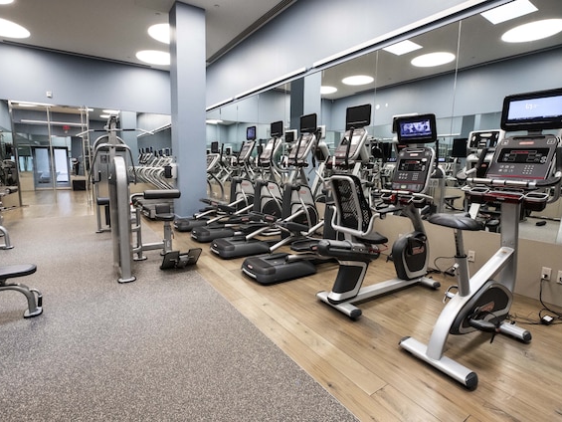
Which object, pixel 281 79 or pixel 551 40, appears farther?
pixel 281 79

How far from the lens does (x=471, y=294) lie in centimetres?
207

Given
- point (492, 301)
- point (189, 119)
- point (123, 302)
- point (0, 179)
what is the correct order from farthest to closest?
point (0, 179), point (189, 119), point (123, 302), point (492, 301)

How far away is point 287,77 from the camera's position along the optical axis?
618cm

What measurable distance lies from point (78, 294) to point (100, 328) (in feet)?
2.75

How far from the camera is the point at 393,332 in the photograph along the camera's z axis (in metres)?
2.42

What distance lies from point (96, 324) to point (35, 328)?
17.0 inches

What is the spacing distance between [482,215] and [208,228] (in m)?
3.98

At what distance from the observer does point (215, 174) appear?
773 cm

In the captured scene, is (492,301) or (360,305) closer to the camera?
(492,301)

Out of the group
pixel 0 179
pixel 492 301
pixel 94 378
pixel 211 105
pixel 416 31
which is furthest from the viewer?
pixel 211 105

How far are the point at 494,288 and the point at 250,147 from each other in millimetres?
4579

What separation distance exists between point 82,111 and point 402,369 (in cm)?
1001

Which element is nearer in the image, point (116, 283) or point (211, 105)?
point (116, 283)

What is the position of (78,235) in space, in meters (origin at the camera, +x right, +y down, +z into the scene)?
(-3.39, 0.41, 5.20)

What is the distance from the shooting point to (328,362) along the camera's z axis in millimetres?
2034

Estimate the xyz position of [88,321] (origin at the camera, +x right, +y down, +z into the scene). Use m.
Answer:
(-1.52, 0.87, 2.46)

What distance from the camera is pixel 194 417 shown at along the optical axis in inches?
61.3

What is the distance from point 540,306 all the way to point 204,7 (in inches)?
268

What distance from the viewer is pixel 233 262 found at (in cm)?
401

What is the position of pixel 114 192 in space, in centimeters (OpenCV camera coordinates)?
(-177, -20, 333)

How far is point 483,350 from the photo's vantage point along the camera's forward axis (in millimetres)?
2227

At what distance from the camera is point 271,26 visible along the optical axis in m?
6.73
